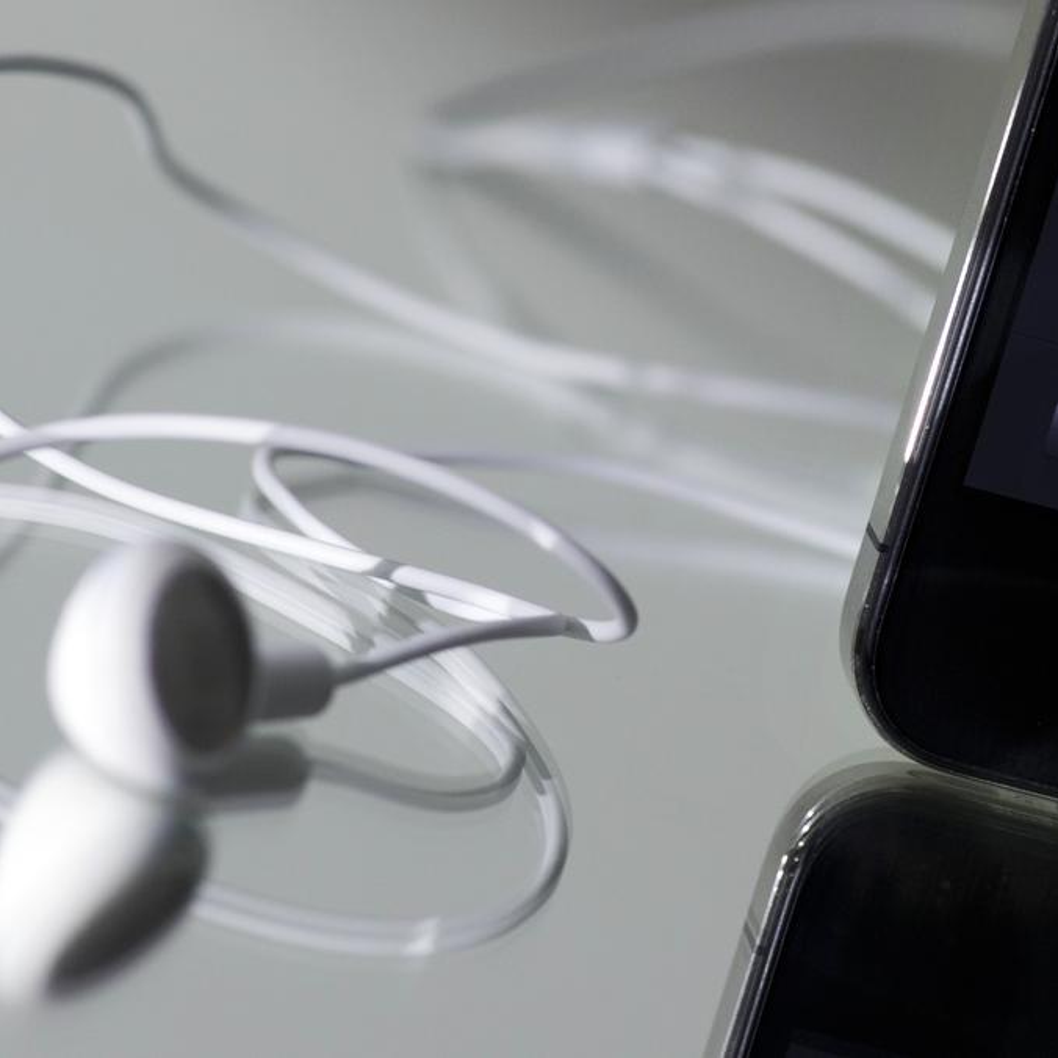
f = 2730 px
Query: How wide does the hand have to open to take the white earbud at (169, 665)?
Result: Approximately 1.6cm
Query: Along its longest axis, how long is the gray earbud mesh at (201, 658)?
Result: Approximately 1.2cm
